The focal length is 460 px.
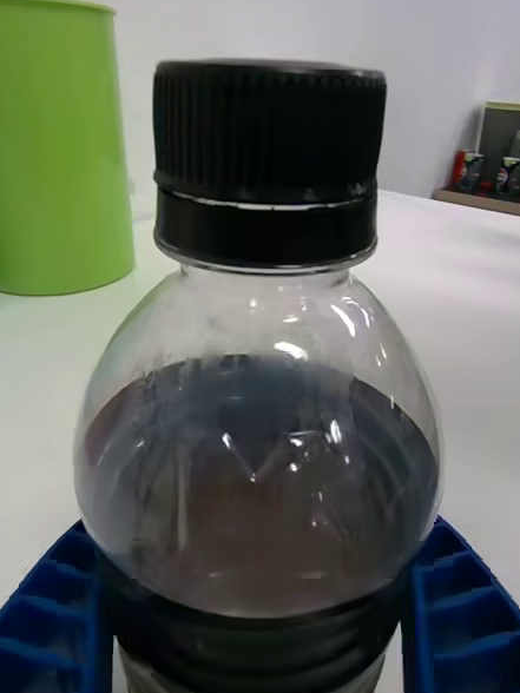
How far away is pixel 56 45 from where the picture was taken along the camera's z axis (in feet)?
1.111

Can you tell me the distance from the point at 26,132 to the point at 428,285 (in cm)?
38.3

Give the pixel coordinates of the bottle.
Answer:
(258, 447)

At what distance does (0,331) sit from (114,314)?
88 mm

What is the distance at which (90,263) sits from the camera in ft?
1.389

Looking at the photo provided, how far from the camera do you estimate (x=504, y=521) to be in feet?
0.716

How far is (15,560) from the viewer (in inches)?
7.73

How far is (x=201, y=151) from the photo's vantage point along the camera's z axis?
7.3 centimetres

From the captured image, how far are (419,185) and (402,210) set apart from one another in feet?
2.126

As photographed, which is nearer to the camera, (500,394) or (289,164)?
(289,164)

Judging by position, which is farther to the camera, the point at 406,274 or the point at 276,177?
the point at 406,274

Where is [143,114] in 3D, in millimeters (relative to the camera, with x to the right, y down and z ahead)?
(-147, -291, 585)

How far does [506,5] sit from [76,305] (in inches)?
58.48

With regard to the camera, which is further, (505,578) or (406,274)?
(406,274)

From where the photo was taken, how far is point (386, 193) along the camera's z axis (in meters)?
0.831

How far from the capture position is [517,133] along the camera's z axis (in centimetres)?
136.5

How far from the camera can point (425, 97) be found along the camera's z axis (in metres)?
1.125

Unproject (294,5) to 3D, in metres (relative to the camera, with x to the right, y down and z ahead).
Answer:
(0.052, -0.518, 0.706)
